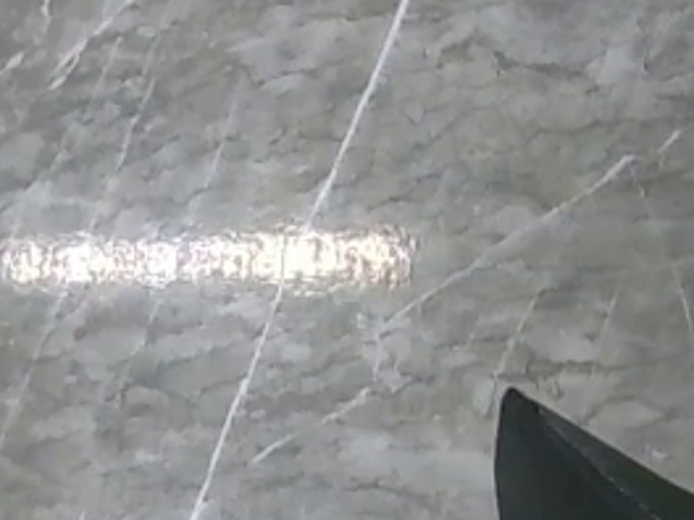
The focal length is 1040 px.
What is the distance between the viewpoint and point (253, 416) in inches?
13.29

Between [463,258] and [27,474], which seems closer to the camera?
[463,258]

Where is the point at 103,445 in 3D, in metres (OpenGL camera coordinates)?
(-0.084, -0.064, -0.349)

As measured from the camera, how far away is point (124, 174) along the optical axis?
35.9 cm

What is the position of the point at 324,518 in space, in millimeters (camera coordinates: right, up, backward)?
(-8, -82, -328)

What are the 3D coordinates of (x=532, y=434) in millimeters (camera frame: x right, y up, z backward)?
(23, -22, -133)

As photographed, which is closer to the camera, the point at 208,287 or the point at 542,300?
the point at 542,300

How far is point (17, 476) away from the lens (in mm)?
356

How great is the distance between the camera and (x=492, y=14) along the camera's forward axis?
335mm

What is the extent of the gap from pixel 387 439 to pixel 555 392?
2.10 inches

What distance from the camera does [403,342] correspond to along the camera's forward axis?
329 millimetres

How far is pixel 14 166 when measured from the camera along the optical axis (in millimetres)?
371

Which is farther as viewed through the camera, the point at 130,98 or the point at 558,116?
the point at 130,98

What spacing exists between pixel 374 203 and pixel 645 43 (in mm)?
94

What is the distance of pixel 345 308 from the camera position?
33.4cm

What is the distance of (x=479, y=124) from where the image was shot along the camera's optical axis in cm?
33.1

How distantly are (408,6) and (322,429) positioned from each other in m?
0.14

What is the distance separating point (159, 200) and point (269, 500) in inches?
4.27

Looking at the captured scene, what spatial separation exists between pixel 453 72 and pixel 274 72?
0.197 ft

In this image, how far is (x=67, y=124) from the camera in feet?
1.21

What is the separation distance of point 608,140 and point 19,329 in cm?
20.9
